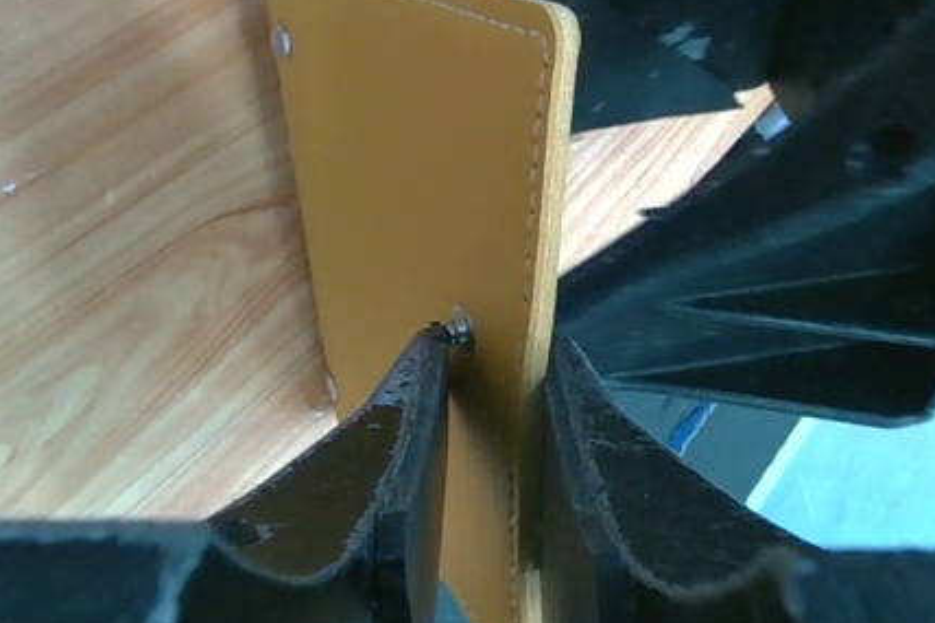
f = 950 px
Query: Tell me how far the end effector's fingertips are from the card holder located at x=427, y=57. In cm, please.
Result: 4.7 cm.
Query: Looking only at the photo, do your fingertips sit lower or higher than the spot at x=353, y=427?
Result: Higher.
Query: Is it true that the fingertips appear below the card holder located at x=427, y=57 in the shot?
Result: Yes.
